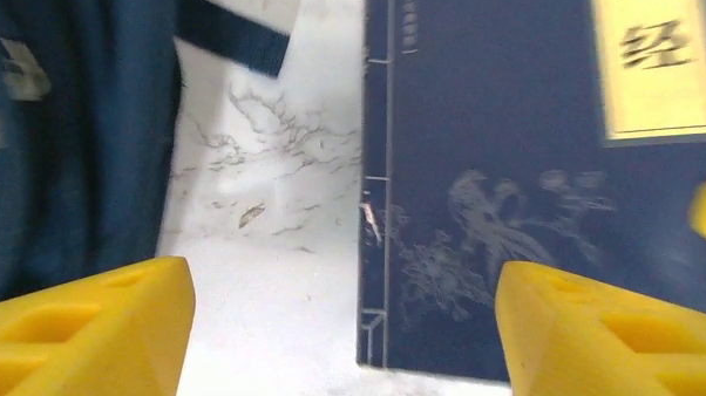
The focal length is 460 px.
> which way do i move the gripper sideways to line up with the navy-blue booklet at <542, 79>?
right
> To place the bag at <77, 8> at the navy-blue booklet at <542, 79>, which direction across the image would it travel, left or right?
right
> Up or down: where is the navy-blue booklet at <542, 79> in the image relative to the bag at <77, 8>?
down
